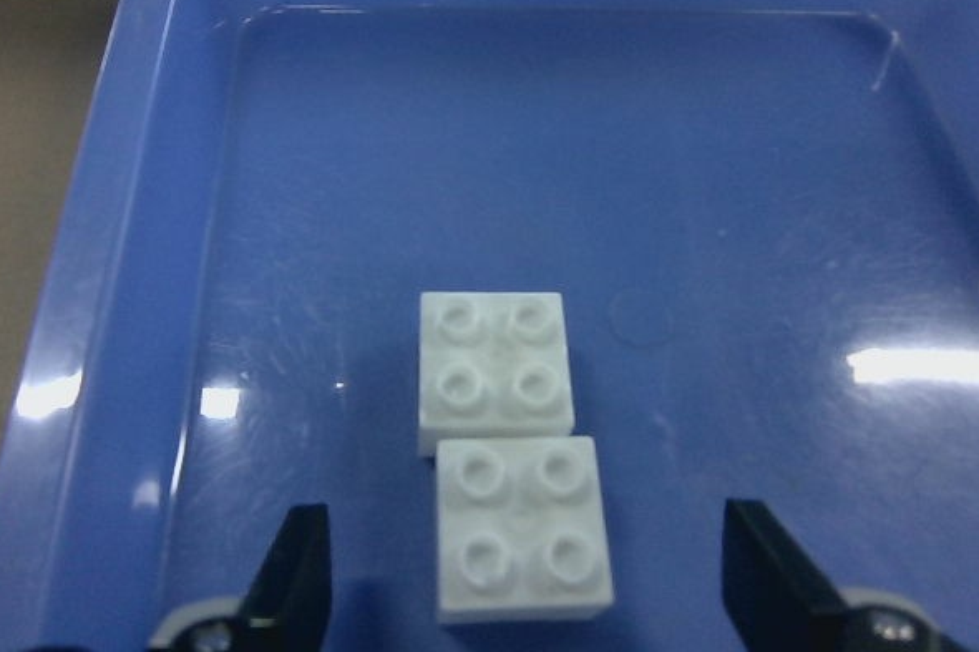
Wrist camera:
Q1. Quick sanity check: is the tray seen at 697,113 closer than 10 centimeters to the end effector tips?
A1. No.

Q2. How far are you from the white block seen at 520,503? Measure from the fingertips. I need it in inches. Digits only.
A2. 0.5

